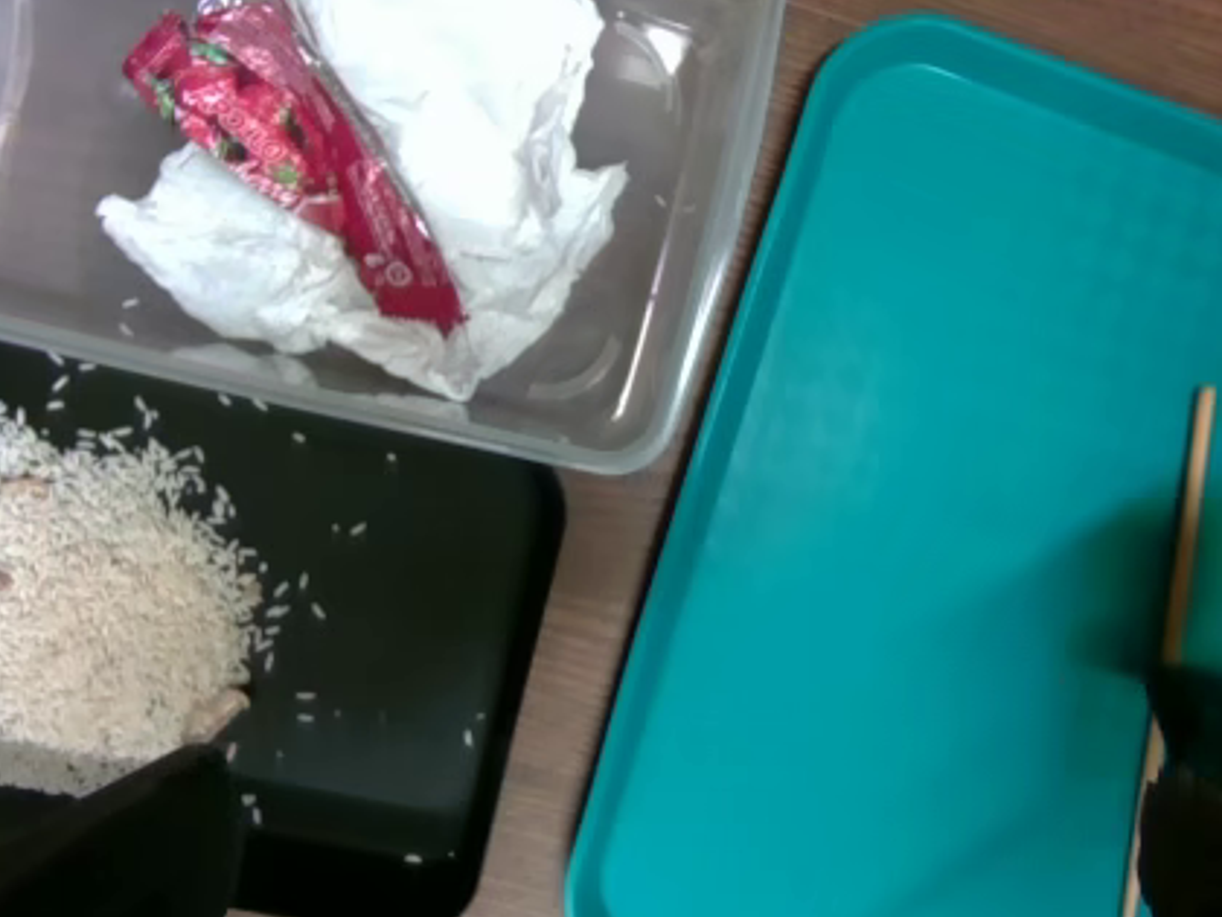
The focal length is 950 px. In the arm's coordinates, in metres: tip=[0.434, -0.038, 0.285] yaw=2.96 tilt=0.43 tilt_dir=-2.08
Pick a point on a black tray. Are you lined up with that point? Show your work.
Black tray: pixel (379, 793)
Going straight down, the gripper lands at: (589, 513)
Error right in the image ≈ -0.083 m
Error up in the image ≈ -0.111 m
Image right, in the arm's axes = (cos(yaw), sin(yaw)) = (cos(2.96), sin(2.96)) = (-0.984, 0.181)
Image up, in the arm's axes = (-sin(yaw), cos(yaw)) = (-0.181, -0.984)
Move = error right × image right + error up × image up = -0.083 × (-0.984, 0.181) + (-0.111) × (-0.181, -0.984) = (0.102, 0.094) m
Target = tip + move = (0.434, -0.038) + (0.102, 0.094) = (0.536, 0.056) m
Distance to move = √(0.102² + 0.094²) = 0.139 m
Lined up (within 0.02 m)? 0.139 ≥ 0.02, so no
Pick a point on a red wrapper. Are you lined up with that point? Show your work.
Red wrapper: pixel (222, 74)
Going straight down, the gripper lands at: (589, 513)
Error right in the image ≈ -0.125 m
Error up in the image ≈ 0.153 m
Image right, in the arm's axes = (cos(yaw), sin(yaw)) = (cos(2.96), sin(2.96)) = (-0.984, 0.181)
Image up, in the arm's axes = (-sin(yaw), cos(yaw)) = (-0.181, -0.984)
Move = error right × image right + error up × image up = -0.125 × (-0.984, 0.181) + 0.153 × (-0.181, -0.984) = (0.095, -0.173) m
Target = tip + move = (0.434, -0.038) + (0.095, -0.173) = (0.529, -0.211) m
Distance to move = √(0.095² + (-0.173)²) = 0.197 m
Lined up (within 0.02 m)? 0.197 ≥ 0.02, so no
